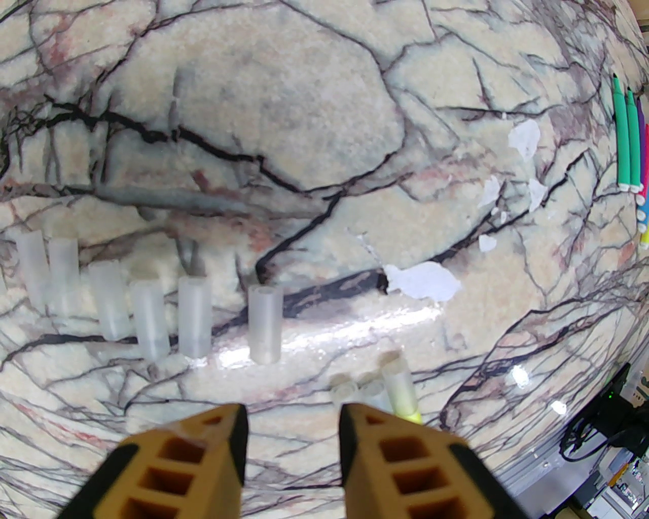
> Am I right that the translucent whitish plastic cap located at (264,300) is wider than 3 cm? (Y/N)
N.
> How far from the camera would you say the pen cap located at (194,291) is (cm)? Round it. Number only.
15
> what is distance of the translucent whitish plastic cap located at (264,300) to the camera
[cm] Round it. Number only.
14
